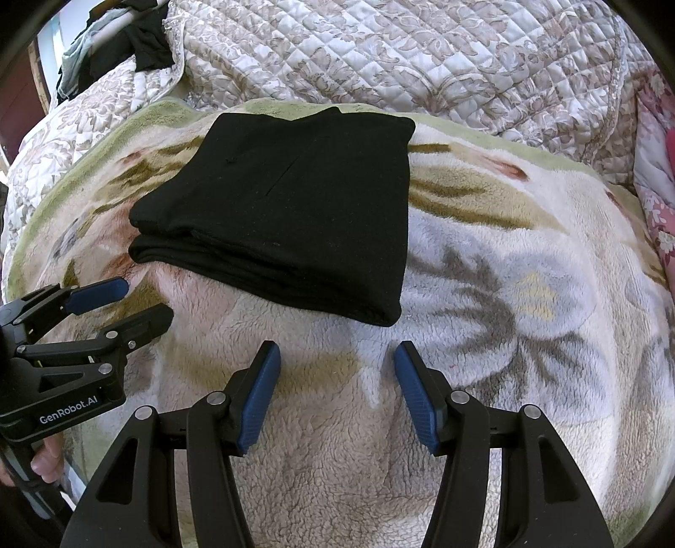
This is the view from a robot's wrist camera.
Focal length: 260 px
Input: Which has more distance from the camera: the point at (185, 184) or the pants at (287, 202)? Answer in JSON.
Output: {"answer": "point at (185, 184)"}
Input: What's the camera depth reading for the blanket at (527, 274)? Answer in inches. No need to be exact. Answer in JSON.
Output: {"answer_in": 5}
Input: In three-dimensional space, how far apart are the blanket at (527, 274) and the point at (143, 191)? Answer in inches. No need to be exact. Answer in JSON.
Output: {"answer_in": 14}
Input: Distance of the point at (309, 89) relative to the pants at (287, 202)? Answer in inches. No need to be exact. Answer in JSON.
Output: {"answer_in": 12}
